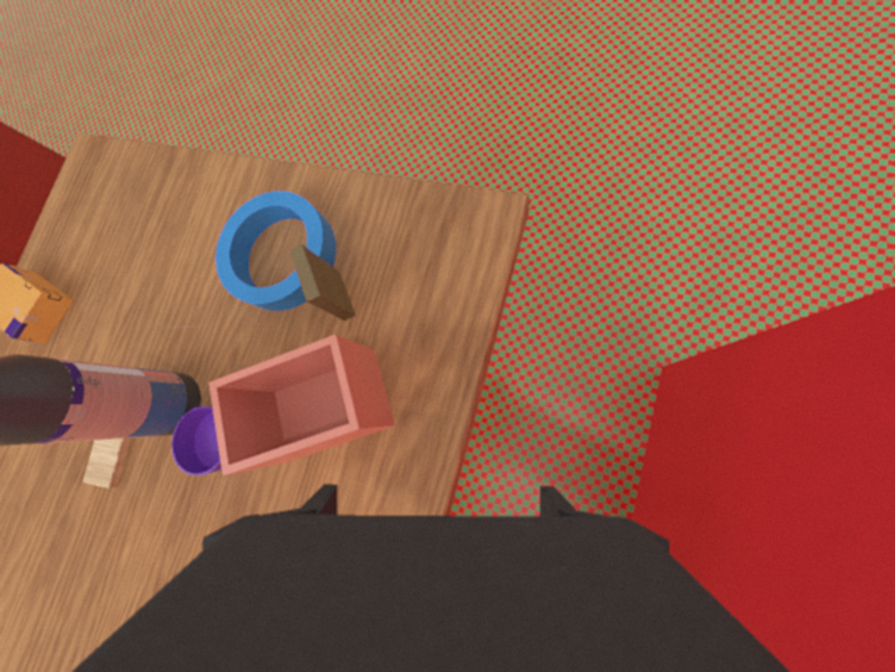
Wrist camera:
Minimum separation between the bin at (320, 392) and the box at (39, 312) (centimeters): 25.8
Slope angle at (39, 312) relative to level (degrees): 90
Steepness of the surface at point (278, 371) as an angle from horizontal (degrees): 89
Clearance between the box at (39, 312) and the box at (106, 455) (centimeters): 12.6
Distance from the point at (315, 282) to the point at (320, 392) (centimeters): 9.6
